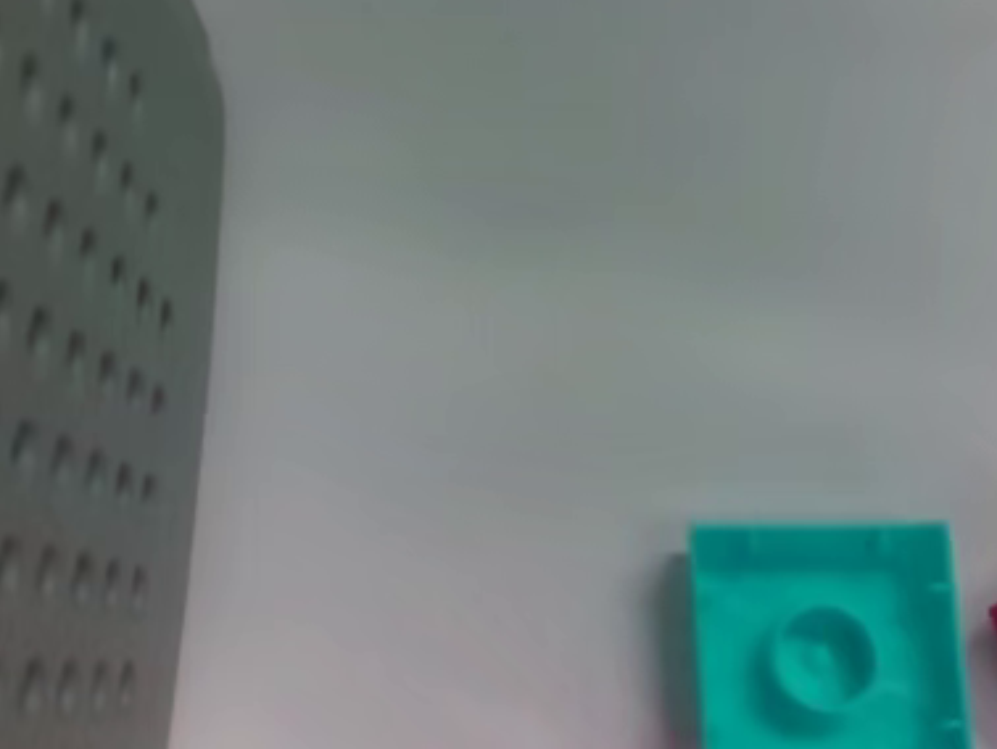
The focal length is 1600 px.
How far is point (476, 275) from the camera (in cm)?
22.0
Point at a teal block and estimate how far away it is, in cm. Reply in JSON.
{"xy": [832, 658], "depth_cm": 19.9}
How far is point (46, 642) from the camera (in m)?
0.149
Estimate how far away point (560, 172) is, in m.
0.223
